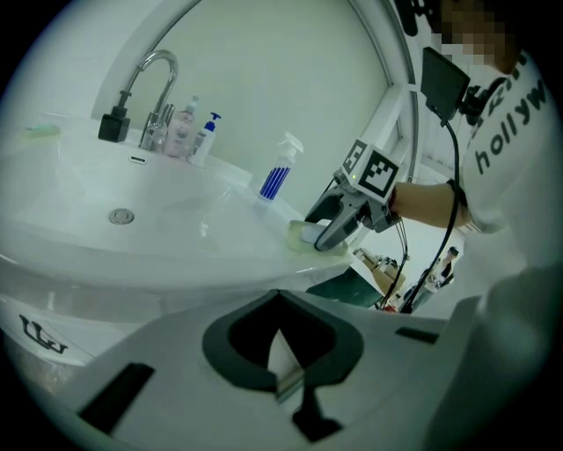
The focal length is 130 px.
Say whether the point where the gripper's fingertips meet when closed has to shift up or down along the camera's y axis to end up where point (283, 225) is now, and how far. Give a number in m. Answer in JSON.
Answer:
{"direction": "up", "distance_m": 0.054}

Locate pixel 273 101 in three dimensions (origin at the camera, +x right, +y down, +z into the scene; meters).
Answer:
(-0.033, -0.654, 0.552)

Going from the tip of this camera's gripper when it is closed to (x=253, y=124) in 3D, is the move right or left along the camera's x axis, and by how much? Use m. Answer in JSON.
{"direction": "left", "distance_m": 0.141}

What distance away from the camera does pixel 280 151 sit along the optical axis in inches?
16.61

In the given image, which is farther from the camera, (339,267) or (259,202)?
(259,202)

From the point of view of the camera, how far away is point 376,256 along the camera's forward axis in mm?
2210

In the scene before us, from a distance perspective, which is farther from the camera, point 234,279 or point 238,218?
point 238,218

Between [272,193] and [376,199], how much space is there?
1.143 feet

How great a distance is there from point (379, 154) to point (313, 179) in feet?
3.295

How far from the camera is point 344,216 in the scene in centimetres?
19.5

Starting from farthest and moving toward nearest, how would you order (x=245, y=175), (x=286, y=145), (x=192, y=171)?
(x=245, y=175) > (x=286, y=145) > (x=192, y=171)

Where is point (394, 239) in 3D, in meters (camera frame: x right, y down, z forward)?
(2.180, 0.259, 2.052)

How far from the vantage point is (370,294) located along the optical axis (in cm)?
66.9

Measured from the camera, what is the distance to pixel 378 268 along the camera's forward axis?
194.9 cm

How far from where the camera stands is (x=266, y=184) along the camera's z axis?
17.80 inches

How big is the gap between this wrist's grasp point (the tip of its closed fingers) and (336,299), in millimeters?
842

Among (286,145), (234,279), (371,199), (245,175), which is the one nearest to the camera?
(234,279)

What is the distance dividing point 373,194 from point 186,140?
18.98 inches

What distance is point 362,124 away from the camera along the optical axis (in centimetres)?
96.6

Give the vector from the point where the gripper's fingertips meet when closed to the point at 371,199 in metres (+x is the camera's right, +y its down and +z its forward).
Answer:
(0.125, -0.091, 0.058)

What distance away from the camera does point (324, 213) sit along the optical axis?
0.291 meters

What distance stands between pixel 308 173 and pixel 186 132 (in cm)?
89.0

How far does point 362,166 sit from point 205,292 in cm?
22.2

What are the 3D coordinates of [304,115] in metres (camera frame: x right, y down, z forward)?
(0.159, -0.686, 0.686)

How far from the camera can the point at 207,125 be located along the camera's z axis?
31.1cm

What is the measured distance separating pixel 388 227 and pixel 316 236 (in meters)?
0.143

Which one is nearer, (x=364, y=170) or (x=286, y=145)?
(x=364, y=170)
